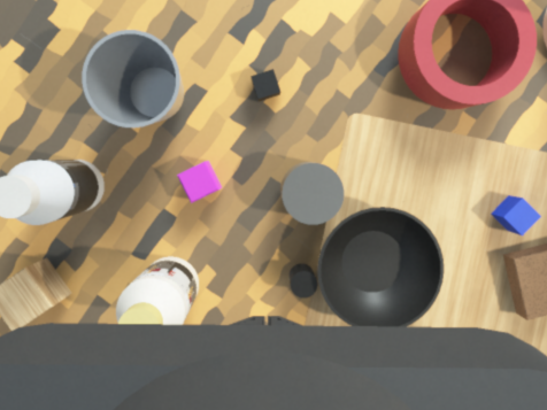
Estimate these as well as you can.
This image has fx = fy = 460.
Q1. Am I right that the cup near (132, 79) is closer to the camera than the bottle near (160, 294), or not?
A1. nope

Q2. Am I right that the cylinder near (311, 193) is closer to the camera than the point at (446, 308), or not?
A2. yep

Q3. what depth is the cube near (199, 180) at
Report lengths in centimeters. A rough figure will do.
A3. 42 cm

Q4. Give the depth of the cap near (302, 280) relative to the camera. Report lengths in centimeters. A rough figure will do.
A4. 42 cm

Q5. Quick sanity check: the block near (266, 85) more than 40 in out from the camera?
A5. nope

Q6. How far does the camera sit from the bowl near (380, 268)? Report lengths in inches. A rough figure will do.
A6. 18 in

